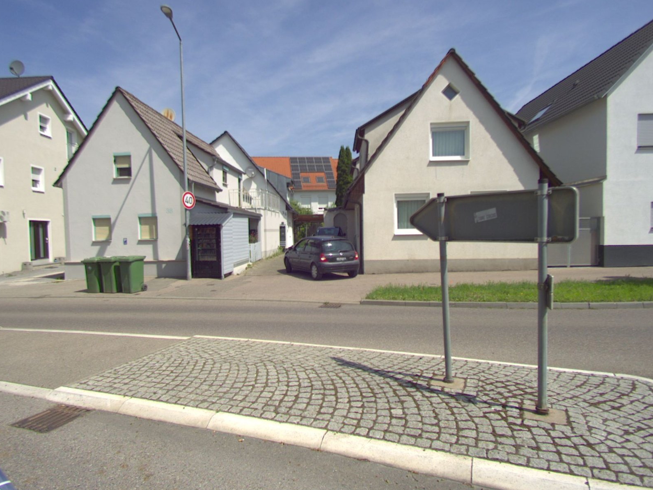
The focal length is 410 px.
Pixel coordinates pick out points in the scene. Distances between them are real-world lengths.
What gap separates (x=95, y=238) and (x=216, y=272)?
17.4 feet

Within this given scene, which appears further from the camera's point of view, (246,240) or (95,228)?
(246,240)

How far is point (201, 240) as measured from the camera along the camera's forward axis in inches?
576

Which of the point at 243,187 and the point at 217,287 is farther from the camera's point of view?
the point at 243,187

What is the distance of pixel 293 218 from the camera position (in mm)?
32344

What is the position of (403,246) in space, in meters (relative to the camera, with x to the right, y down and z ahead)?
(2.75, 0.04, 15.02)

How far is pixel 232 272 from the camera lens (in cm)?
1535

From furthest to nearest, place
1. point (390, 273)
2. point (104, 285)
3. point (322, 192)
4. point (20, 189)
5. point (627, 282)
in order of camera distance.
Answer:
point (322, 192) → point (20, 189) → point (390, 273) → point (104, 285) → point (627, 282)

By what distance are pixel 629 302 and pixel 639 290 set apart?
1.51 m

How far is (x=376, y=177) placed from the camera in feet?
49.0

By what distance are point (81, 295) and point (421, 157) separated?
12072mm

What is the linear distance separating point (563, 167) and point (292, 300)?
46.1 ft

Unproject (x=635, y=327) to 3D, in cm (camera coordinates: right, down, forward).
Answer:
(471, 123, 667)

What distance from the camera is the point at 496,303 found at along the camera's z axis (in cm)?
870

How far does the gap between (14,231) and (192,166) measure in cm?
939

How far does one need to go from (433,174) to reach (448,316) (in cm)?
812

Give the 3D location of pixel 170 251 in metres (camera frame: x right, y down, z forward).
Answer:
(-5.95, 0.24, 15.12)

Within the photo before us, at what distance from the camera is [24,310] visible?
961cm

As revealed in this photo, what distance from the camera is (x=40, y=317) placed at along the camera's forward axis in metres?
8.62

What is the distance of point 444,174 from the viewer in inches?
588

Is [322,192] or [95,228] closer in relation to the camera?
[95,228]

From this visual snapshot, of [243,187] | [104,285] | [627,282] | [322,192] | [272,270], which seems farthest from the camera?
[322,192]

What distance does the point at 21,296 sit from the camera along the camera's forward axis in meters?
11.9
